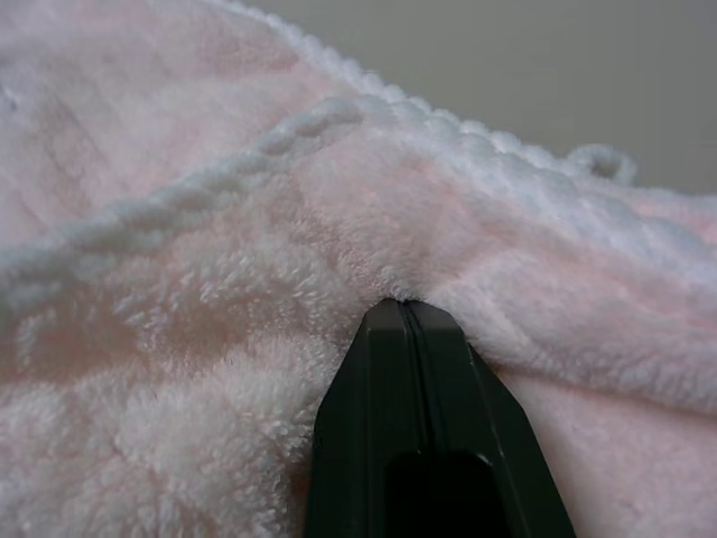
Q1. does the point at (x=634, y=474) sit closer to the lens than the point at (x=400, y=154) does
A1. yes

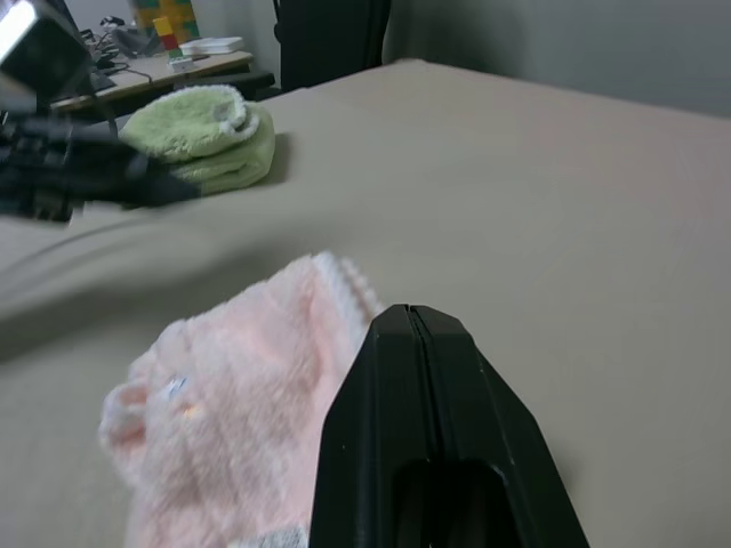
Q2. does the point at (x=532, y=453) sit closer to the lens than the point at (x=160, y=506) does
A2. yes

